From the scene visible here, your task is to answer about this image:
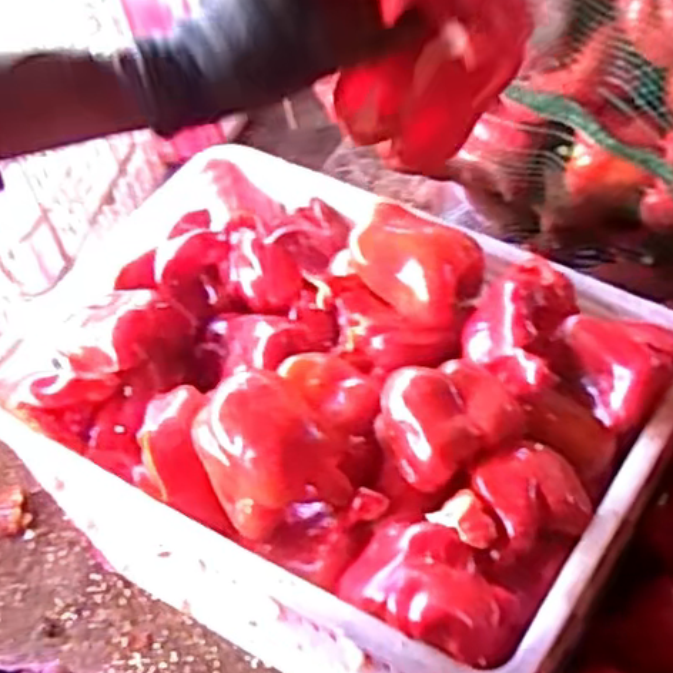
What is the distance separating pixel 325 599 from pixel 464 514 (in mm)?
111

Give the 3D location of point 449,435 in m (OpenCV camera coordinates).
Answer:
(0.080, 0.070, 0.629)

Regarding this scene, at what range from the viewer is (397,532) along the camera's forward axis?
62.5 cm

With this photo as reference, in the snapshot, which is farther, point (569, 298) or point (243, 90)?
point (569, 298)

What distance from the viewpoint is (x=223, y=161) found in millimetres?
918

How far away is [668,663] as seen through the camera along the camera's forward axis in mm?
691

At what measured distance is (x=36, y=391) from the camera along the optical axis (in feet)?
2.42

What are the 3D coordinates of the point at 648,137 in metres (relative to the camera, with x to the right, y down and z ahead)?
(0.278, -0.174, 0.812)

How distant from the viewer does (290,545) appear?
2.162 ft

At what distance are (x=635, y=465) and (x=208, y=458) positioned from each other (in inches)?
12.19

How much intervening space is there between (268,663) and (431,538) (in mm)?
347

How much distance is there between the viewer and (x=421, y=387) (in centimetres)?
65.2

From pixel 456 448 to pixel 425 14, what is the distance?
0.985ft

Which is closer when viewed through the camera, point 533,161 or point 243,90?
point 243,90

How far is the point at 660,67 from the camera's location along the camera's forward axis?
814 mm

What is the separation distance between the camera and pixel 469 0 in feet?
1.45

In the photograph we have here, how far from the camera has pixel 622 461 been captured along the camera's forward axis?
64.3cm

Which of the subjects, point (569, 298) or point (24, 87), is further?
point (569, 298)

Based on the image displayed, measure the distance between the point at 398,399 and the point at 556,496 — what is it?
133 mm

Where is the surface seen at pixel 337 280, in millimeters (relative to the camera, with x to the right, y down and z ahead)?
(3, -45, 800)

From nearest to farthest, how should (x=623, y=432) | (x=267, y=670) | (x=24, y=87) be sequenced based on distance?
(x=24, y=87)
(x=623, y=432)
(x=267, y=670)

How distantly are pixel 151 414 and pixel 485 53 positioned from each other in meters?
0.41

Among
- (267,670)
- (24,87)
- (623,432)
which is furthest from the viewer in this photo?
(267,670)
